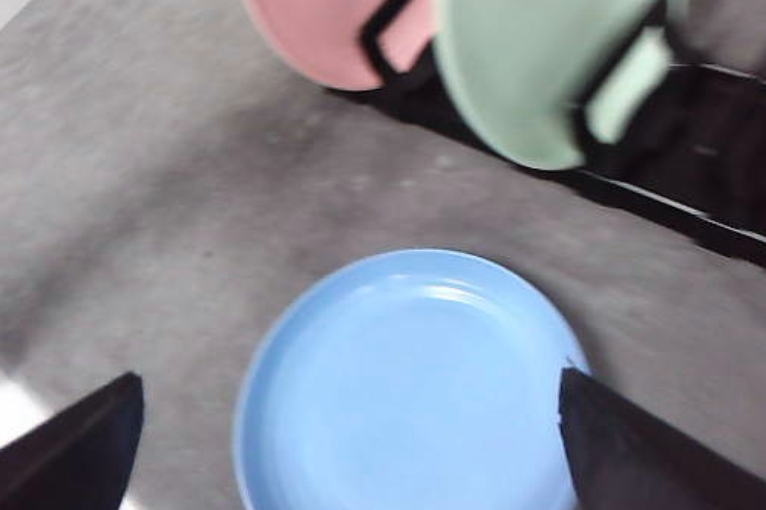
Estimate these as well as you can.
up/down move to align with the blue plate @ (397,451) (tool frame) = down 18.3 centimeters
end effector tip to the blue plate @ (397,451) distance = 27.9 centimeters
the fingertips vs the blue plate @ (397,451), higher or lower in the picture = higher
